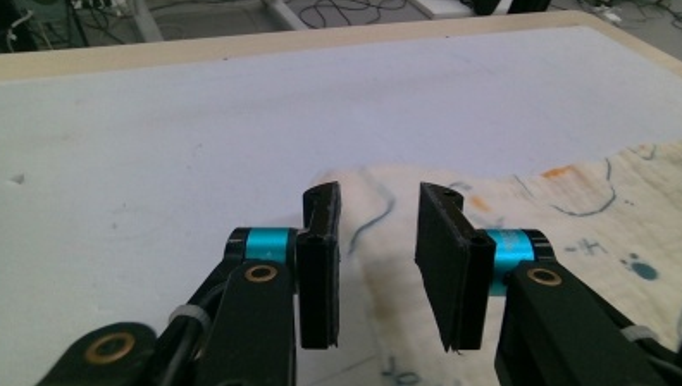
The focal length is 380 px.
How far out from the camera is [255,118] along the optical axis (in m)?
0.232

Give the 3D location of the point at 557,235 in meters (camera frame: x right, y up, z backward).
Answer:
(0.114, -0.022, -0.195)

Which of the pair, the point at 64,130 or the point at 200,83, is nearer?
the point at 64,130

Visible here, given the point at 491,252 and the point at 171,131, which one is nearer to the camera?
the point at 491,252

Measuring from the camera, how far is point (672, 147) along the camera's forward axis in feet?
0.882

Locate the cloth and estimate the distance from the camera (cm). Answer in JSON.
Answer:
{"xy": [591, 240], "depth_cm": 19.6}

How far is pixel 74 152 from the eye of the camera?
0.639 ft

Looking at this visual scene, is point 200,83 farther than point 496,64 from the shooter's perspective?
No

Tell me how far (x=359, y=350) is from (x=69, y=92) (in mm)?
228

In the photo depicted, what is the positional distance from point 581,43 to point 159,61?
39.4 centimetres

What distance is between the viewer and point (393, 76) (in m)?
0.285

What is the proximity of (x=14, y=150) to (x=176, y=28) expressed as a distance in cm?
170.7

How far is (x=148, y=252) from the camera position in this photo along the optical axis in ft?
0.525

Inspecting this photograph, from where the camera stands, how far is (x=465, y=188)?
0.211 m

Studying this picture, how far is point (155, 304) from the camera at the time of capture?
14.5cm

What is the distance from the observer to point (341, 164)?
0.695ft

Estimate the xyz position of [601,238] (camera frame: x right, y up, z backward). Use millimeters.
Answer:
(140, -24, -198)

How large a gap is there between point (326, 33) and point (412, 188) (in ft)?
0.626
